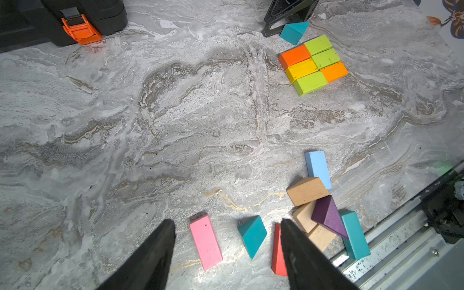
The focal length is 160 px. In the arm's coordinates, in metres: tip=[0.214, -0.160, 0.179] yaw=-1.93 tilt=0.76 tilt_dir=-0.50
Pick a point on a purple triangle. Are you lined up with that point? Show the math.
Purple triangle: pixel (326, 216)
Spot straight below the gripper: (214, 202)
Gap right in the image: about 0.157 m
Gap up in the image: about -0.016 m
Image right, in the arm's axes = (cos(yaw), sin(yaw)) = (cos(-1.93), sin(-1.93)) = (-0.352, -0.936)
Image up, in the arm's axes = (-sin(yaw), cos(yaw)) = (0.936, -0.352)
Move = gap right * image right + gap up * image up = 0.157 * (-0.352, -0.936) + (-0.016) * (0.936, -0.352) = (-0.070, -0.141) m
Goal = tip + move = (0.214, -0.160) + (-0.070, -0.141) = (0.144, -0.301) m
Distance to move = sqrt((-0.070)^2 + (-0.141)^2) = 0.157 m
Lined up (within 0.02 m)? 0.157 >= 0.02, so no
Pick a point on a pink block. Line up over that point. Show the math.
Pink block: pixel (206, 242)
Spot straight below the gripper: (214, 202)
Gap right in the image: about -0.012 m
Gap up in the image: about -0.048 m
Image right, in the arm's axes = (cos(yaw), sin(yaw)) = (cos(-1.93), sin(-1.93)) = (-0.352, -0.936)
Image up, in the arm's axes = (-sin(yaw), cos(yaw)) = (0.936, -0.352)
Move = gap right * image right + gap up * image up = -0.012 * (-0.352, -0.936) + (-0.048) * (0.936, -0.352) = (-0.041, 0.028) m
Goal = tip + move = (0.214, -0.160) + (-0.041, 0.028) = (0.173, -0.132) m
Distance to move = sqrt((-0.041)^2 + 0.028^2) = 0.050 m
Lined up before moving (within 0.02 m)? 0.050 >= 0.02, so no
